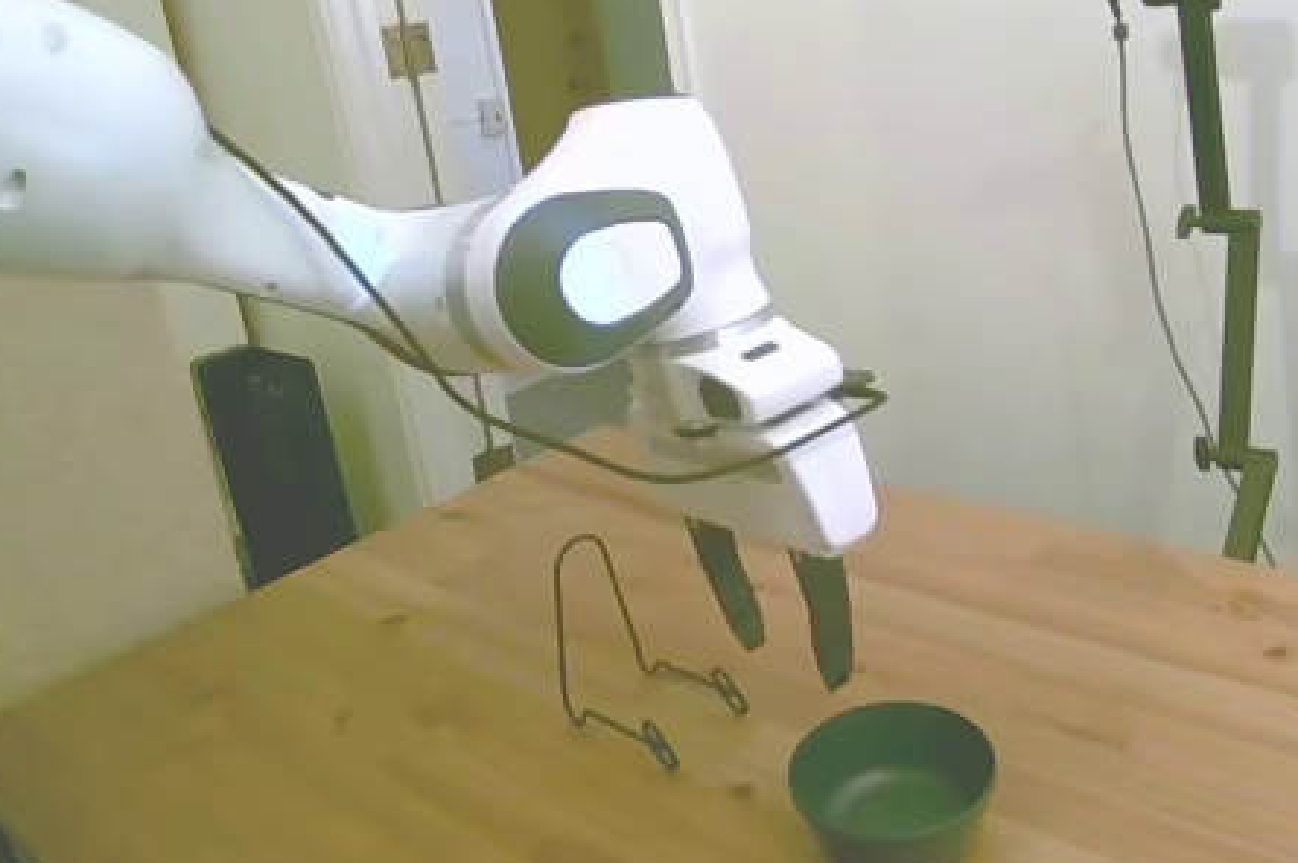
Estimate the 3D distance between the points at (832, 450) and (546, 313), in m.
0.165
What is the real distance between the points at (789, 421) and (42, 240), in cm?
33.8
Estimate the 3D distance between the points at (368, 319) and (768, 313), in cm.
21.6
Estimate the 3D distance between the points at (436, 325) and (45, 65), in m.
0.231
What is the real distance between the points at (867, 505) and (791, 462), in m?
0.051
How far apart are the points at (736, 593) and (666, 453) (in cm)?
10.1
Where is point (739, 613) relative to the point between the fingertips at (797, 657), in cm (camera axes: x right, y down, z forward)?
-3.6, -2.0, 2.4
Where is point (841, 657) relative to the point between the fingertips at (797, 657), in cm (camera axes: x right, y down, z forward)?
2.4, -1.3, -4.3
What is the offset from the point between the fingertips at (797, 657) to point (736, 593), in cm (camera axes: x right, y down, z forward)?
-3.8, -3.3, 2.3
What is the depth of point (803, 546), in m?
0.633
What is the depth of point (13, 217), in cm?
40.5
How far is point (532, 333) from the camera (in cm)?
54.8
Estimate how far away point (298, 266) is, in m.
0.580
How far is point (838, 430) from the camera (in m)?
0.605
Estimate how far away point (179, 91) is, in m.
0.450
